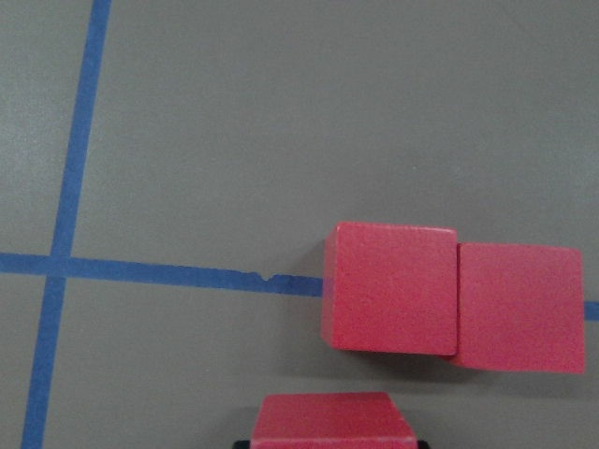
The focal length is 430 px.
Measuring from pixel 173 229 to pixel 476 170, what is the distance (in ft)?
0.536

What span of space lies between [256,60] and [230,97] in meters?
0.026

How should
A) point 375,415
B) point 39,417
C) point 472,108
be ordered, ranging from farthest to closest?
point 472,108
point 39,417
point 375,415

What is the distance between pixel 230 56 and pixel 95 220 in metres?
0.113

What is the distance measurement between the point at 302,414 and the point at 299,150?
131mm

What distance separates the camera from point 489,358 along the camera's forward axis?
0.167 m

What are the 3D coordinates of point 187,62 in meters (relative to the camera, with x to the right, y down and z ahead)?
(-0.061, -0.090, 0.237)

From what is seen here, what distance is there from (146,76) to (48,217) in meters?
0.090

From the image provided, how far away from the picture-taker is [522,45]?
0.806ft

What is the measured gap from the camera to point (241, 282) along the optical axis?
22.1 cm

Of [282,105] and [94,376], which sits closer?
[94,376]

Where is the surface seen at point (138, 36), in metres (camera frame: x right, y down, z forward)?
(-0.089, -0.104, 0.238)

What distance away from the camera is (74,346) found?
213 millimetres

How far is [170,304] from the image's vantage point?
0.218 meters

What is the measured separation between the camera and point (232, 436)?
209 millimetres

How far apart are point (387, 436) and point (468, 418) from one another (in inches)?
3.83

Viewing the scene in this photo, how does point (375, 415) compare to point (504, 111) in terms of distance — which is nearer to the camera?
point (375, 415)

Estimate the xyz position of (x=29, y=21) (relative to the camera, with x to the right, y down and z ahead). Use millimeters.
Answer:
(-149, -113, 237)

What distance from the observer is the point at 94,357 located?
21.2cm

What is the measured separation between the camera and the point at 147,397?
21.1 cm

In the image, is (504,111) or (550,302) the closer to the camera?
(550,302)

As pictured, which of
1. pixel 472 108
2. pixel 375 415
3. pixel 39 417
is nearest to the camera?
pixel 375 415

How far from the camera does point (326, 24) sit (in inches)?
9.58
